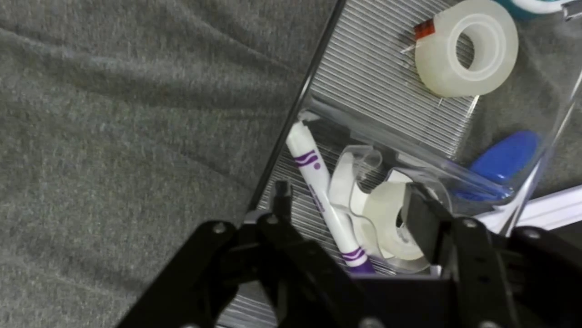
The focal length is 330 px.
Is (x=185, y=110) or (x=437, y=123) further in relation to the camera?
(x=437, y=123)

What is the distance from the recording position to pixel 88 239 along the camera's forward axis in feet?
0.660

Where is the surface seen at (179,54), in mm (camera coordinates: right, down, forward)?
(-65, -64, 193)

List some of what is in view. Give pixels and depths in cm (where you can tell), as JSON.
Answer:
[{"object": "small clear tape dispenser", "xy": [383, 214]}, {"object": "white marker", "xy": [324, 191], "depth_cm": 20.4}, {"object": "clear tray", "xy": [359, 82]}, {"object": "loose tape roll", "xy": [468, 50], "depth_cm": 20.7}]

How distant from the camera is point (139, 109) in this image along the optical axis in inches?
7.65

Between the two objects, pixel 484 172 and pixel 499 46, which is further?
pixel 484 172

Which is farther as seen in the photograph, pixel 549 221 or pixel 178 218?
pixel 549 221

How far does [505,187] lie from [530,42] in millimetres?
96

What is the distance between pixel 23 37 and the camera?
17.8 cm

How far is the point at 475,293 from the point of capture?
0.079 m

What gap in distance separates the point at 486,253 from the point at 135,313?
0.316ft

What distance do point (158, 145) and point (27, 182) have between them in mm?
75

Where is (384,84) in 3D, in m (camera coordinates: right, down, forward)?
(0.060, -0.052, 0.214)

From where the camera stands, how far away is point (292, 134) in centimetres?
20.2

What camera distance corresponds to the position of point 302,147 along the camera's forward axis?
0.659 ft

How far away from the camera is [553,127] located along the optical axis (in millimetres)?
239

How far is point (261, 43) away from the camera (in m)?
0.200
